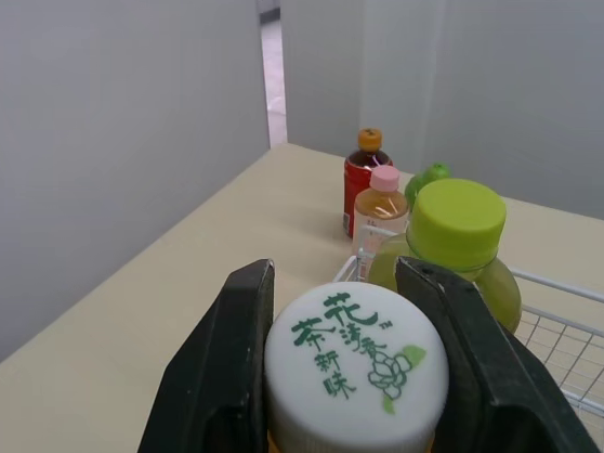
1. closer one? the spot at 258,114 / the spot at 393,452
Looks like the spot at 393,452.
2. What is the depth value of the spot at 437,68?
33.9 inches from the camera.
3. I need to know which of the spot at 406,14 and the spot at 376,288 is farther from the camera.
The spot at 406,14 is the more distant one.
4. I'm trying to figure out if the spot at 10,364 or the spot at 128,272 is closer to the camera. Which?
The spot at 10,364.
5. From the spot at 437,68, how far is the spot at 10,364?
Looks like 33.8 inches.
